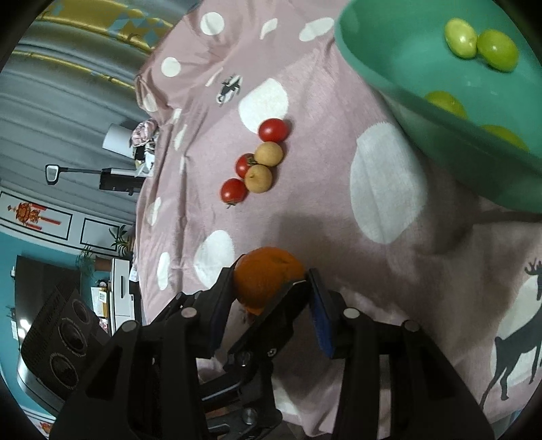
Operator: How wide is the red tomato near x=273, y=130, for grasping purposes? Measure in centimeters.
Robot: 3.0 centimeters
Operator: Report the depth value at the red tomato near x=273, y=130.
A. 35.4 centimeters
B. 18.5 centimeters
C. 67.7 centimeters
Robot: B
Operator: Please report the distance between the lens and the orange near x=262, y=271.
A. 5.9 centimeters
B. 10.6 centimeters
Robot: B
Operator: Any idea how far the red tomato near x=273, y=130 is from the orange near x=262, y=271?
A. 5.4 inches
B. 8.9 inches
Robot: A
